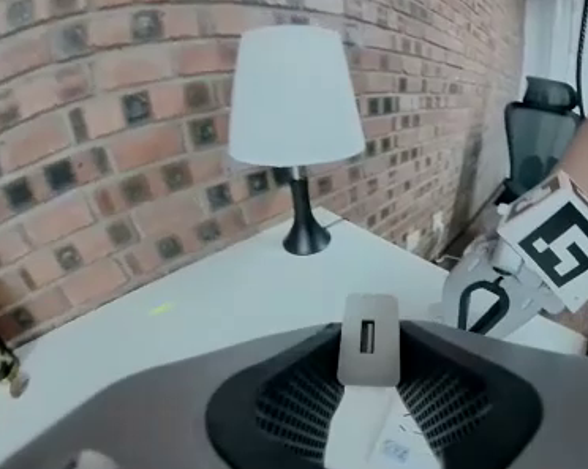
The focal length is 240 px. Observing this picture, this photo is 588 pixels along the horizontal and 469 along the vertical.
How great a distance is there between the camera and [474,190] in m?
1.336

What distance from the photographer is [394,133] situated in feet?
2.075

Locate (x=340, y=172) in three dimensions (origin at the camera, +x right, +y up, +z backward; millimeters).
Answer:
(114, 157, -582)

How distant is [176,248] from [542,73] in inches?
114.57

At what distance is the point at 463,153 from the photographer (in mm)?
998

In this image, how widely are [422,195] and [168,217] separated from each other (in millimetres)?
895

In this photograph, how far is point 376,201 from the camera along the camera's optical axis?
71.4 cm

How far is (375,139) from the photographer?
60.1 cm

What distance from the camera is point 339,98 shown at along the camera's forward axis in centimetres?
27.8

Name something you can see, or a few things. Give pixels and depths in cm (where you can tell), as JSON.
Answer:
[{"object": "white-shaded lamp", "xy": [297, 111], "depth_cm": 26.9}, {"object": "brick wall", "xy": [62, 16]}, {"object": "white charger", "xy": [370, 340]}]

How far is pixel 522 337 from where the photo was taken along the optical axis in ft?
0.697

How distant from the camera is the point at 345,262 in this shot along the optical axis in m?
0.410

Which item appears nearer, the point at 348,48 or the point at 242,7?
the point at 242,7

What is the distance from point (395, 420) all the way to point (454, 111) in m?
1.106

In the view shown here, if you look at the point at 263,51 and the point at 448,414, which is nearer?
the point at 448,414

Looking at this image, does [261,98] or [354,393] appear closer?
[354,393]

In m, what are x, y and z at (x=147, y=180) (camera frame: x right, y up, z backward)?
(-0.237, 0.080, -0.369)

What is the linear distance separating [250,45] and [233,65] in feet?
0.400
